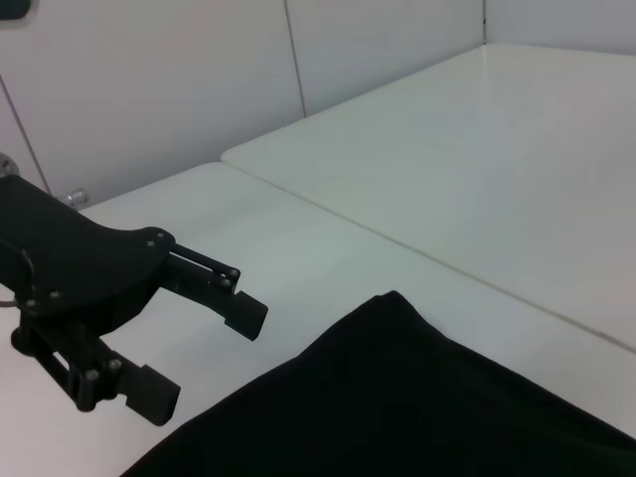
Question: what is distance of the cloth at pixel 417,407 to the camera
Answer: Looks like 388 millimetres.

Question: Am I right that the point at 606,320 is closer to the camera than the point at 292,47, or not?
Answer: Yes

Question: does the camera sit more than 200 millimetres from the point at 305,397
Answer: Yes

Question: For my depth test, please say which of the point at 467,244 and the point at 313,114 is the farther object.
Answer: It would be the point at 313,114.

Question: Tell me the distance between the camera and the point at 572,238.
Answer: About 532 millimetres from the camera.

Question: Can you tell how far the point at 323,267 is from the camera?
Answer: 557 millimetres.

